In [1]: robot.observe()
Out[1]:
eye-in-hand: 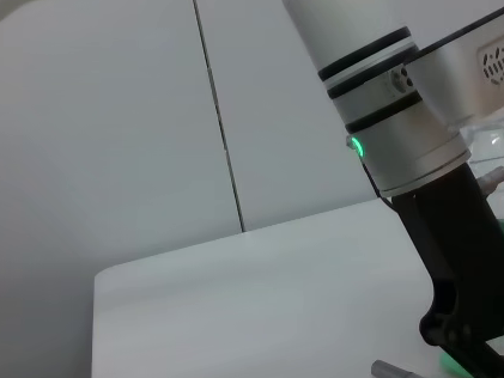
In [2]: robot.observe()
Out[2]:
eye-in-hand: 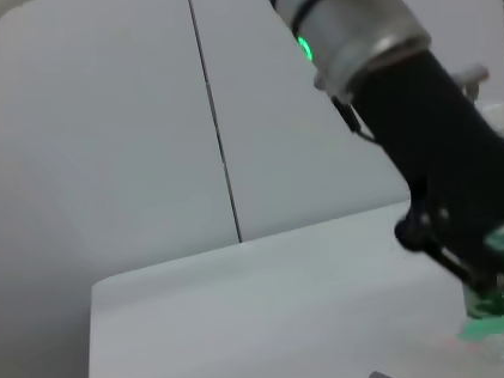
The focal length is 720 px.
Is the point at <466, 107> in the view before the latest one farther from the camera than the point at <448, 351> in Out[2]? no
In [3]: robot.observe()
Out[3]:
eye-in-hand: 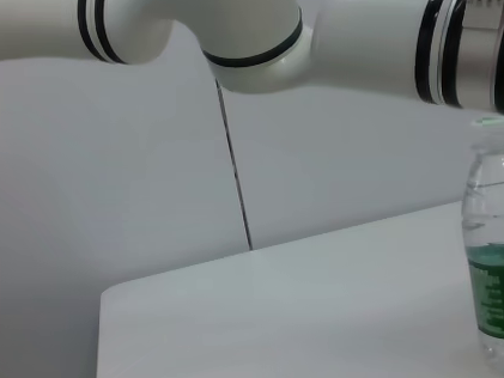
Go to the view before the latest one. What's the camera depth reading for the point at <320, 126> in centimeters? 92.5 cm
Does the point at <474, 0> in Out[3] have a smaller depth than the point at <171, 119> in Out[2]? yes
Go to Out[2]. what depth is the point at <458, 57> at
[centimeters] 94.0 cm
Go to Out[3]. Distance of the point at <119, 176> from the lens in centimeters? 87.8 cm
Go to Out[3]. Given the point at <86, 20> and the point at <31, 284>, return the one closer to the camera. the point at <86, 20>
